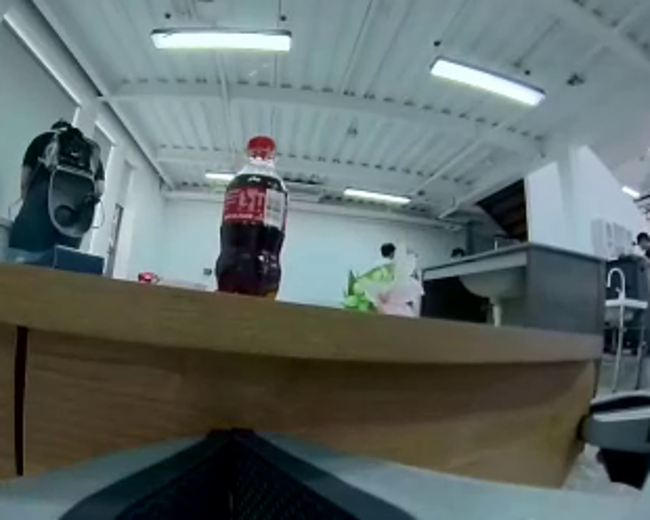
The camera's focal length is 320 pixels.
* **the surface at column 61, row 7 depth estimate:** 176 cm
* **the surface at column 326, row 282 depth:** 535 cm
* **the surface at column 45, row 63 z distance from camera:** 202 cm
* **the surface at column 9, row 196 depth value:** 187 cm
